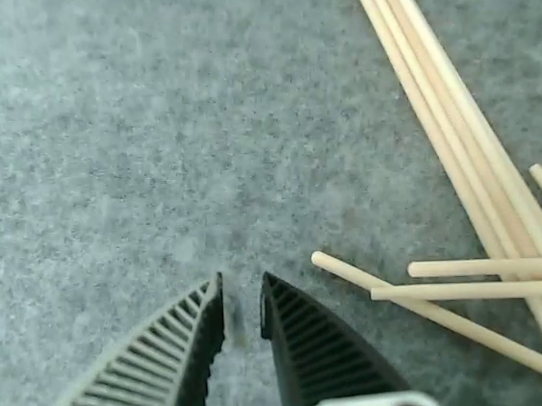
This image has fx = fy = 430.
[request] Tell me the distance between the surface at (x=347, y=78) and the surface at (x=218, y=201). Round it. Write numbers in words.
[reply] three inches
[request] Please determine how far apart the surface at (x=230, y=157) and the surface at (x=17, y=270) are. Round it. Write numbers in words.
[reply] four inches
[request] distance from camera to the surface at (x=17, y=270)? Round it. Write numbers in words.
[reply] eight inches
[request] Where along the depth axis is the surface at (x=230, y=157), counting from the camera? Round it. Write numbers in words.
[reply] eight inches
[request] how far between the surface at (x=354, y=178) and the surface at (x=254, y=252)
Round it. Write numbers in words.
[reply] two inches
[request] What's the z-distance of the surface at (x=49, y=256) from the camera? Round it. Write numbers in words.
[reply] eight inches
